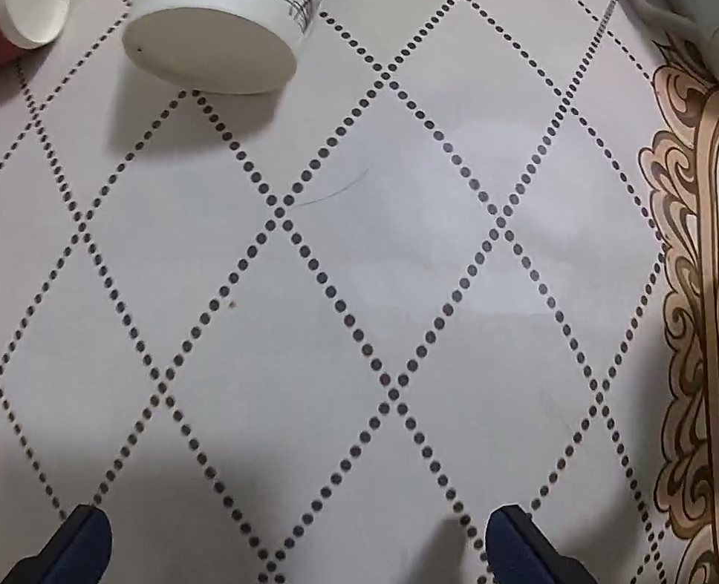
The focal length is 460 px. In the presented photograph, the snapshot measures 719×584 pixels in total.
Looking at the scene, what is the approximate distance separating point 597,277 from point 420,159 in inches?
2.60

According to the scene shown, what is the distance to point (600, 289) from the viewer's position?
0.431ft

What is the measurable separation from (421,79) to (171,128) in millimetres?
84

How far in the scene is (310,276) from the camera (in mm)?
128

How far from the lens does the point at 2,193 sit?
13.2 cm

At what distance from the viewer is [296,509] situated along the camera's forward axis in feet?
0.376

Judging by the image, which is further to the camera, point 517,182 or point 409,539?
point 517,182

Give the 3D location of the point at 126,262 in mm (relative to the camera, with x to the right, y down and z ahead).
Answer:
(-70, -11, 127)

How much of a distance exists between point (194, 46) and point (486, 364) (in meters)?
0.119

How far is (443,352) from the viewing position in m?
0.125

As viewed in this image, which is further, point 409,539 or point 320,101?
point 320,101

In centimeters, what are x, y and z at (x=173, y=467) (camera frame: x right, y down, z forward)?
(-5.3, 4.9, 11.6)

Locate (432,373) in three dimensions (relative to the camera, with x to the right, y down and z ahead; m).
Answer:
(0.020, 0.022, 0.124)

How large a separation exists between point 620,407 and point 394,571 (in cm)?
8.6

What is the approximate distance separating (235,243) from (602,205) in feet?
0.390

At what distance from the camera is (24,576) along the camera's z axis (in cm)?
5.6

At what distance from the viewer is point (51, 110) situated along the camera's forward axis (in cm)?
13.9

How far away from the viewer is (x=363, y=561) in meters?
0.112

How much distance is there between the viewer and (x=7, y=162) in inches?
5.30

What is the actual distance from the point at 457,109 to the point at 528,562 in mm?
131
